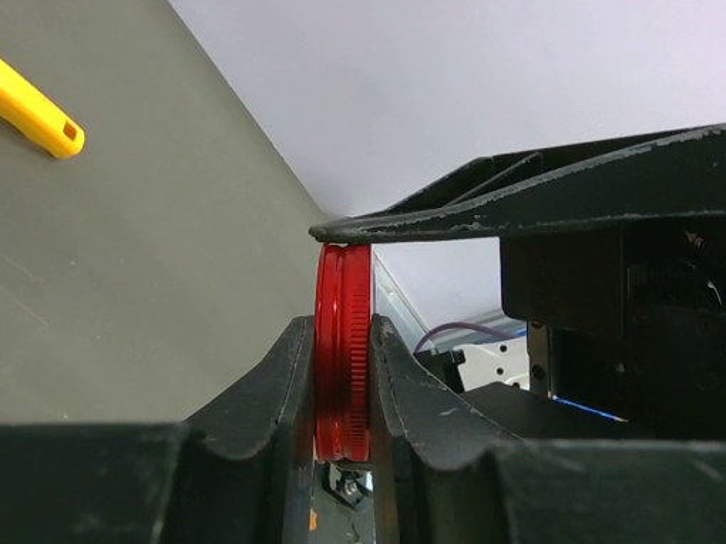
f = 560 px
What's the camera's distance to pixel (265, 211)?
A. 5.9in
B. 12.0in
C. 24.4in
C
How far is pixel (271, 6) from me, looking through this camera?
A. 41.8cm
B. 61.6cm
B
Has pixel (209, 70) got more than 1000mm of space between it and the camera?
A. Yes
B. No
B
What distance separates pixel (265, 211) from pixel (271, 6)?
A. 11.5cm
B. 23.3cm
B
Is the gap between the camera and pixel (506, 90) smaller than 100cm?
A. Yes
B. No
A
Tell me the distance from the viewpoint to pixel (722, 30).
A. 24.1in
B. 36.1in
A
